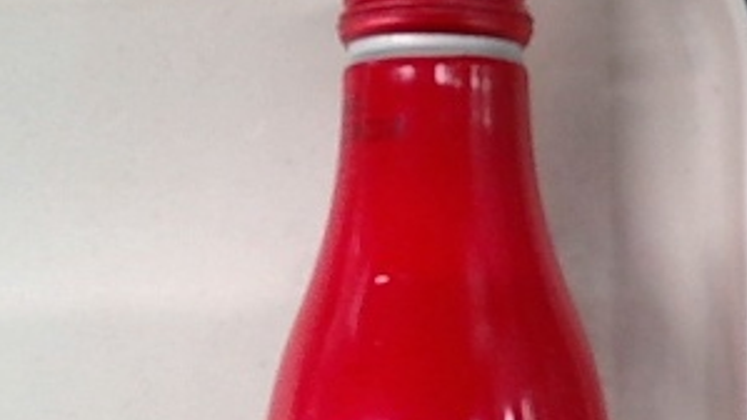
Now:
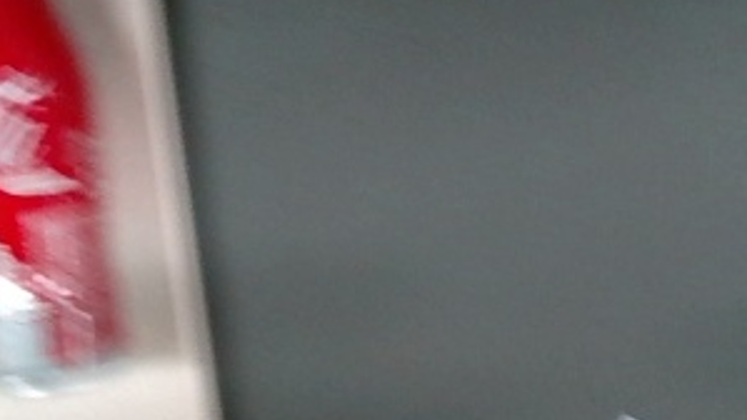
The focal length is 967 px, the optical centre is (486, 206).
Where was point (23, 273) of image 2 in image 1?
out of view
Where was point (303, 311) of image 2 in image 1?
out of view
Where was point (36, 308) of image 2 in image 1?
out of view
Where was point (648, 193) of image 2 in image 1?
out of view
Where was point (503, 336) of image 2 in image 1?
out of view
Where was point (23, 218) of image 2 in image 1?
out of view
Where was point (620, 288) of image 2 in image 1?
out of view
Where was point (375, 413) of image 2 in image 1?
out of view
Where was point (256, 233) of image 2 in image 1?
out of view
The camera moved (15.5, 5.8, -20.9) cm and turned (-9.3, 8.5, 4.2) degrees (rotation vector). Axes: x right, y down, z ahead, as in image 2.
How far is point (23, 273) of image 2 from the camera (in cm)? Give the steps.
Same point in image 1: out of view, so can't triangulate
Depth ≈ 35.9 cm
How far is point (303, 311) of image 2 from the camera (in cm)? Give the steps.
Same point in image 1: out of view, so can't triangulate
Depth ≈ 39.7 cm
